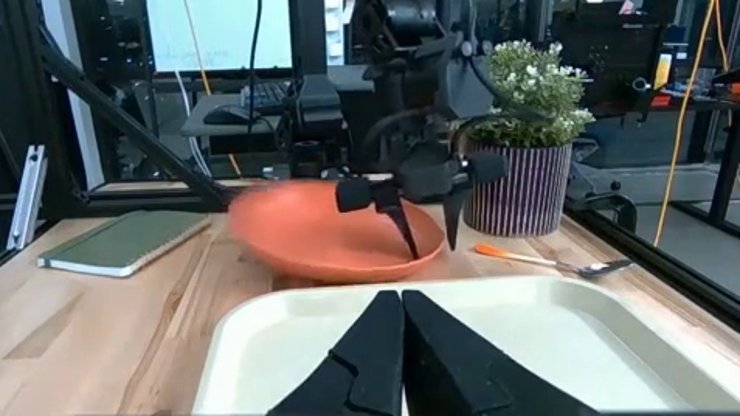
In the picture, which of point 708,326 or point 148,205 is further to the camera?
point 148,205

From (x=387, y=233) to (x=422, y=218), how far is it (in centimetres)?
6.9

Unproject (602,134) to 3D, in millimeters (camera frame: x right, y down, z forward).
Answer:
(1786, -564, 3933)

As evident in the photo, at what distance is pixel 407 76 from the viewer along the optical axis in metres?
0.518

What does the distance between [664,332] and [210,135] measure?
1023mm

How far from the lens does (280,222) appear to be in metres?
0.657

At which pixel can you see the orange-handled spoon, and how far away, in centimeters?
(553, 261), 61.6 centimeters

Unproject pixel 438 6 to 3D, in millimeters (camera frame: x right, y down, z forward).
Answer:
(76, -225, 574)

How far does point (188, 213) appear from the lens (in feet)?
2.510

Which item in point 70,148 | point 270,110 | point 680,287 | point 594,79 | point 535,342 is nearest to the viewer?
point 535,342

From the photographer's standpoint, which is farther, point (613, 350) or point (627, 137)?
point (627, 137)

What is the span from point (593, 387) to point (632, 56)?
2.840m

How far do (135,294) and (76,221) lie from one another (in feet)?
1.042

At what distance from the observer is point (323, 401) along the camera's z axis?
6.0cm

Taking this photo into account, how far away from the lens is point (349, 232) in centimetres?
69.1

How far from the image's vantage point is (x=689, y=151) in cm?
493.0

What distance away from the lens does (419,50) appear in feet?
1.672

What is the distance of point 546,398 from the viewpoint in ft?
0.200
